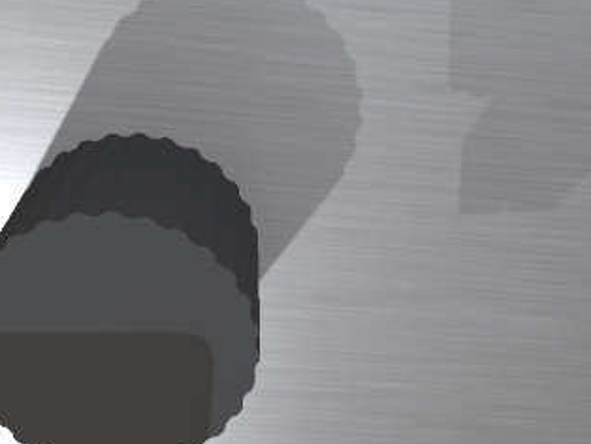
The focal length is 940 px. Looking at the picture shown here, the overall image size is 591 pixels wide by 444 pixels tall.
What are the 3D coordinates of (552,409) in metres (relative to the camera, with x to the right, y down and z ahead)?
(0.046, 0.034, 0.170)

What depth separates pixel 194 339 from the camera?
124mm

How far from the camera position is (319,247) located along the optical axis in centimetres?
15.5

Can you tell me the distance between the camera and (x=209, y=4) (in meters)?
0.14

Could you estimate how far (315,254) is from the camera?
155mm

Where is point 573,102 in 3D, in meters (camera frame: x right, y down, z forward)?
(0.043, -0.019, 0.147)

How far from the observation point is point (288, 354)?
0.16 meters

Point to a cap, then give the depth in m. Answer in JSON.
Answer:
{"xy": [117, 307], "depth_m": 0.122}

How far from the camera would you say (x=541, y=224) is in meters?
0.15

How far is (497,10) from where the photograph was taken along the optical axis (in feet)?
0.46

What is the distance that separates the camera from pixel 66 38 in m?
0.14
